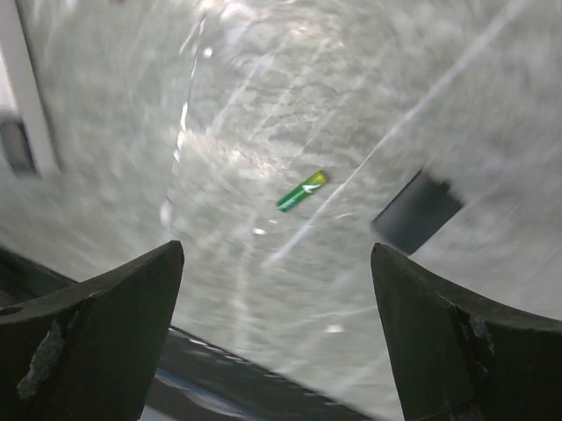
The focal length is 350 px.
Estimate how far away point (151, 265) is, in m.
0.118
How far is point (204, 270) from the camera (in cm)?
31.1
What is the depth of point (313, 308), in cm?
29.6
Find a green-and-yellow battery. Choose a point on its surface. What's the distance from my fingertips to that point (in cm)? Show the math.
Where the fingertips would meet: pixel (274, 251), depth ≈ 14.9 cm
Green-and-yellow battery: pixel (317, 180), depth ≈ 25.9 cm
Ahead = object depth − fingertip depth = 25.9 − 14.9 = 11.0 cm
Right of the fingertips ≈ 2.8 cm
Down from the fingertips ≈ -4.0 cm
Distance = √(ahead² + right² + down²) = √(11.0² + 2.8² + (-4.0)²) = 12.0 cm
